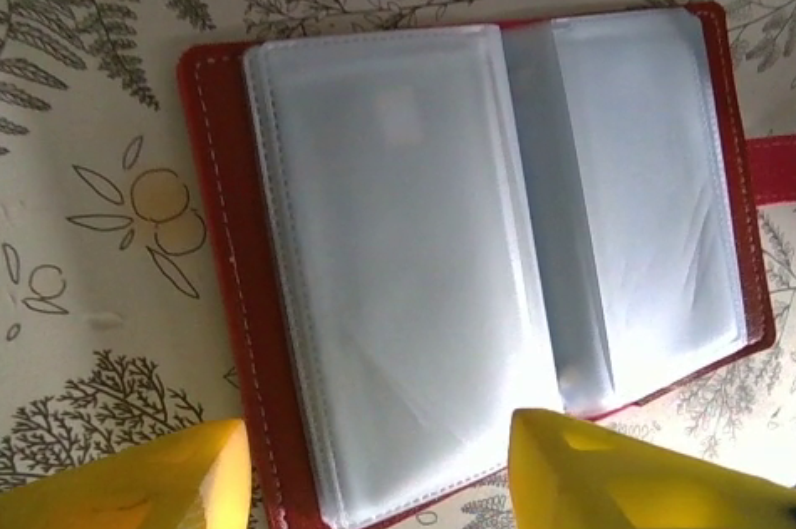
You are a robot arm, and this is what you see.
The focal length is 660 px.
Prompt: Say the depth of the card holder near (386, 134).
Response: about 13.0cm

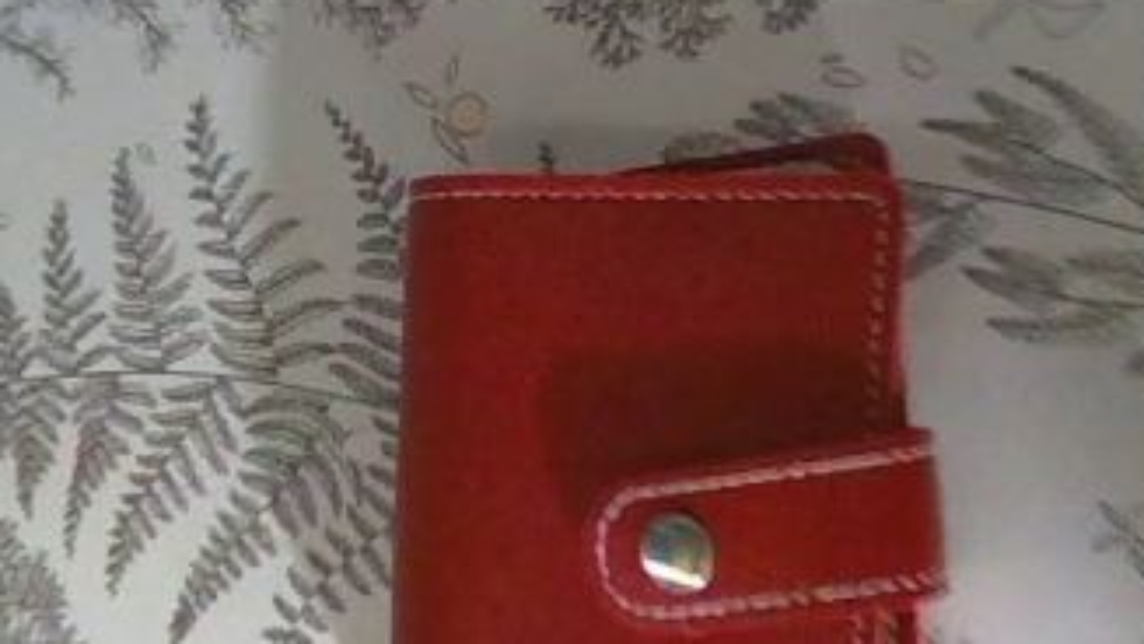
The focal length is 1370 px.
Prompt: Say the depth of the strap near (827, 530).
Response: about 17.4cm

